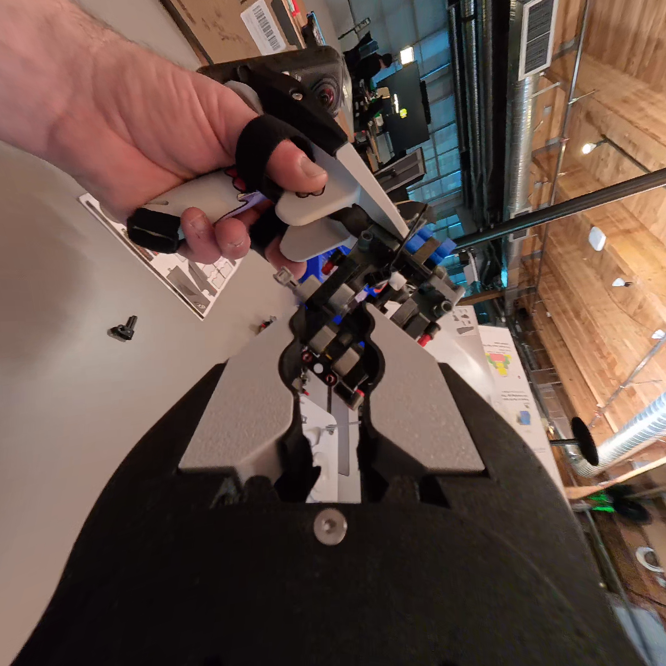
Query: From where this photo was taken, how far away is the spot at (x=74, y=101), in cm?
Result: 12.6 centimetres
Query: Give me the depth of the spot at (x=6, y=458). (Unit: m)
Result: 0.169 metres
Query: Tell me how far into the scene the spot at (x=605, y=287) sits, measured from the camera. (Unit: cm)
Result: 428.7 centimetres
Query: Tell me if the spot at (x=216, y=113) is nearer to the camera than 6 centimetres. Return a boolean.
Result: False
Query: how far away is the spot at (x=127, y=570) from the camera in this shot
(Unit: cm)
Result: 4.4 centimetres
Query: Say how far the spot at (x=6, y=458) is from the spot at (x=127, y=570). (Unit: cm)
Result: 21.0 centimetres
